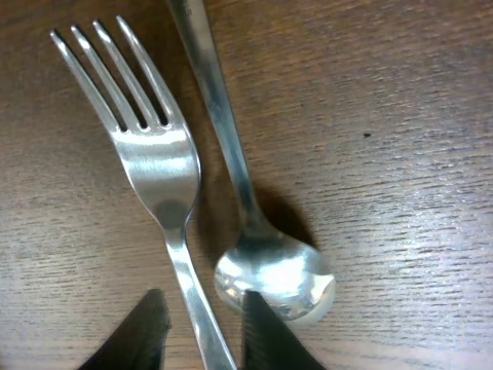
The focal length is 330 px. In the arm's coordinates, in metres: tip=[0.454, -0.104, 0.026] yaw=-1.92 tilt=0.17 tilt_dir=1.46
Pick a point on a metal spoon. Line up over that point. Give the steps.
Metal spoon: at (273, 265)
Going straight down, the gripper lands at: (216, 237)
Offset right in the picture: about 0.021 m
Offset up in the picture: about -0.003 m
Picture right, in the arm's axes = (cos(yaw), sin(yaw)) = (cos(-1.92), sin(-1.92)) = (-0.342, -0.940)
Picture up, in the arm's axes = (-sin(yaw), cos(yaw)) = (0.940, -0.342)
Move = offset right * picture right + offset up * picture up = 0.021 * (-0.342, -0.940) + (-0.003) * (0.940, -0.342) = (-0.010, -0.019) m
Goal = tip + move = (0.454, -0.104) + (-0.010, -0.019) = (0.444, -0.123) m
Distance to move = sqrt((-0.010)^2 + (-0.019)^2) = 0.021 m
Lined up before moving (within 0.02 m)? 0.021 >= 0.02, so no
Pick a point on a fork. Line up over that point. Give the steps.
Fork: at (155, 145)
Going straight down, the gripper lands at: (216, 237)
Offset right in the picture: about -0.018 m
Offset up in the picture: about 0.038 m
Picture right, in the arm's axes = (cos(yaw), sin(yaw)) = (cos(-1.92), sin(-1.92)) = (-0.342, -0.940)
Picture up, in the arm's axes = (-sin(yaw), cos(yaw)) = (0.940, -0.342)
Move = offset right * picture right + offset up * picture up = -0.018 * (-0.342, -0.940) + 0.038 * (0.940, -0.342) = (0.042, 0.004) m
Goal = tip + move = (0.454, -0.104) + (0.042, 0.004) = (0.496, -0.100) m
Distance to move = sqrt(0.042^2 + 0.004^2) = 0.042 m
Lined up before moving (within 0.02 m)? 0.042 >= 0.02, so no
